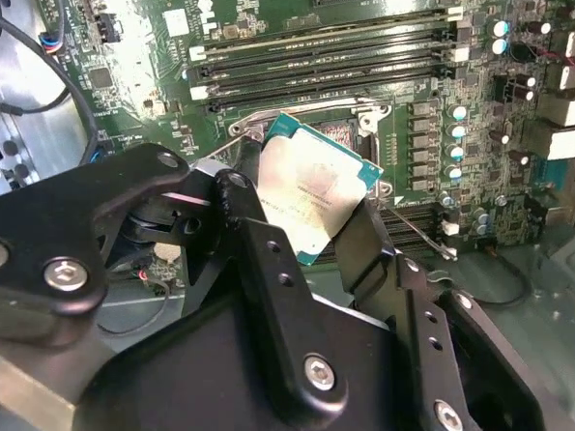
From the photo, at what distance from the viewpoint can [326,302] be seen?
3.56 inches

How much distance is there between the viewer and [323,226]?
152mm

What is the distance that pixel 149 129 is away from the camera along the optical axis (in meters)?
0.245

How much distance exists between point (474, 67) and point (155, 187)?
220 millimetres

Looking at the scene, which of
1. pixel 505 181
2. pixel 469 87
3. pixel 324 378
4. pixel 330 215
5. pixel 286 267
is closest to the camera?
pixel 324 378

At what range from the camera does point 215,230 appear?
0.107 meters

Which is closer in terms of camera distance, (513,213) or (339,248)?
(339,248)

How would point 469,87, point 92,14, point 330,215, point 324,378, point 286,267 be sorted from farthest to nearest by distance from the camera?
point 469,87, point 92,14, point 330,215, point 286,267, point 324,378

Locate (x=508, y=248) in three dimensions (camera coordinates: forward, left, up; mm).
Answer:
(296, -170, -26)

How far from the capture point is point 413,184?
0.261 metres

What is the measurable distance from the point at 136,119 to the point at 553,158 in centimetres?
25.9

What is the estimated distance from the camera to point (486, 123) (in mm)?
250

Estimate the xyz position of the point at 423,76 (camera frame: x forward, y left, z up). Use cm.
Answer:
(23.3, -8.3, 8.5)

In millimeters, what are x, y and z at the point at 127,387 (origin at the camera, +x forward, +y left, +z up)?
(53, 22, -24)

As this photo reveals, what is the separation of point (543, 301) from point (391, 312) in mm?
201

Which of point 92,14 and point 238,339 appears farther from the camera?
point 92,14

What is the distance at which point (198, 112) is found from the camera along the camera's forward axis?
241 millimetres

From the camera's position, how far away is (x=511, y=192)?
0.276 metres

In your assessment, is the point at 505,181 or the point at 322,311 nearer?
the point at 322,311

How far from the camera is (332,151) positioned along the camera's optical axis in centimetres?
14.0

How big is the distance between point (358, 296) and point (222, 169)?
0.061m

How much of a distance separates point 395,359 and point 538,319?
203 millimetres

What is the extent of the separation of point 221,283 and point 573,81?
0.800ft
